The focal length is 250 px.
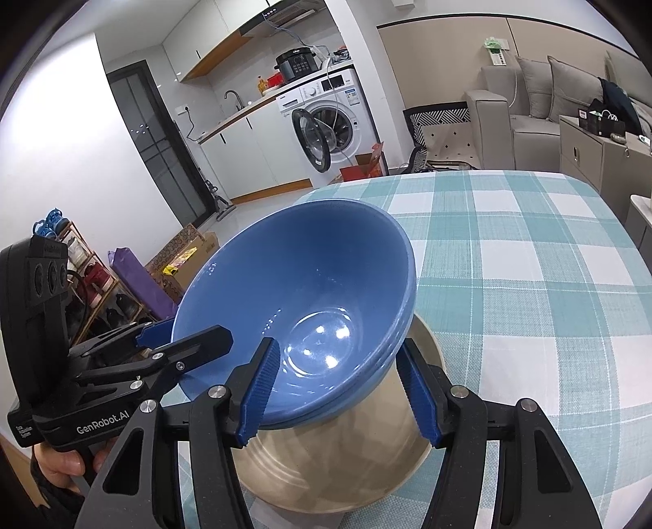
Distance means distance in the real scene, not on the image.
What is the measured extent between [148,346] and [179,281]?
3.524 ft

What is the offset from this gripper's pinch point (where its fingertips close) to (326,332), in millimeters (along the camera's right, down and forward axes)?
(-10, 4, 65)

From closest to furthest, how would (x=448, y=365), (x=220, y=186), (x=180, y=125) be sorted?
(x=448, y=365) → (x=180, y=125) → (x=220, y=186)

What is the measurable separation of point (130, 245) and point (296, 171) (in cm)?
144.0

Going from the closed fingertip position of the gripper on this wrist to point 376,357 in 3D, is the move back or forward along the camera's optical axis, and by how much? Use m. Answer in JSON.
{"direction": "back", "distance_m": 0.036}

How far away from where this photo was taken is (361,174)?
54.56 inches

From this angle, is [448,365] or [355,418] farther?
[448,365]

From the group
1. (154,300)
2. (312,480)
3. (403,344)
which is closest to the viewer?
(403,344)

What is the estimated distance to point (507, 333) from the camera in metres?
0.189

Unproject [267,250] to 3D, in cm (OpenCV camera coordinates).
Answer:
(-6.0, -2.6, 20.9)

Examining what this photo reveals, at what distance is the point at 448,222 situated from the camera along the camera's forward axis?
1.104 ft

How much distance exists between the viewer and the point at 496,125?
886mm

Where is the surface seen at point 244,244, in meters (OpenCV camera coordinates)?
(-0.080, -0.032, 0.204)

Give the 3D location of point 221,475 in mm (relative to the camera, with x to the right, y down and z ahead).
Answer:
(-28, 47, 41)

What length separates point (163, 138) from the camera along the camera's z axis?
170.8cm

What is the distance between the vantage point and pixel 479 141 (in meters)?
1.064

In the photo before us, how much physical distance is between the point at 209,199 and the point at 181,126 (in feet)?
2.975

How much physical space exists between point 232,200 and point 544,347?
9.582 feet

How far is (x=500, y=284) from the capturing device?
229 millimetres

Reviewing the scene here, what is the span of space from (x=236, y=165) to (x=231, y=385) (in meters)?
2.568

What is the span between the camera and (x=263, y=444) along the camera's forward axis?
0.173 m

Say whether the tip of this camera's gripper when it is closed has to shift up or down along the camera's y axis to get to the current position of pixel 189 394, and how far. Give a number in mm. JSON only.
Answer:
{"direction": "down", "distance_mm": 26}

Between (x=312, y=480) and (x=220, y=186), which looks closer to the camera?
(x=312, y=480)

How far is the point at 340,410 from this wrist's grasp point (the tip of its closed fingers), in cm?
3.6

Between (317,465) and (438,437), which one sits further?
(317,465)

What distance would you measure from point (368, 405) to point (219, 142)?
102.51 inches

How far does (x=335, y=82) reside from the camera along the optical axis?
3.965 ft
